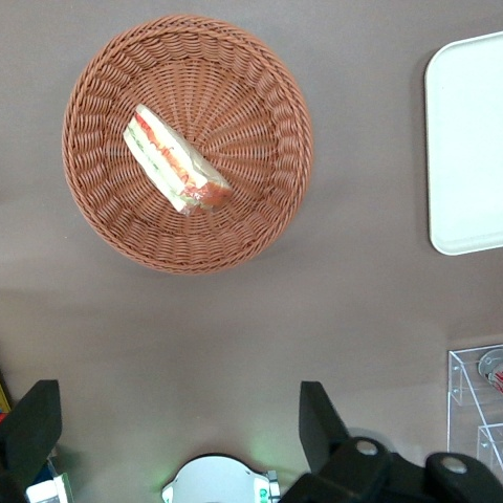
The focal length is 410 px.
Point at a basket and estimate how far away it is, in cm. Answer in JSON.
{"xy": [200, 72], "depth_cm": 48.5}
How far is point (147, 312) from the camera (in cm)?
60.1
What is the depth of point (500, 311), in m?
0.583
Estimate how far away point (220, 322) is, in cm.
60.2
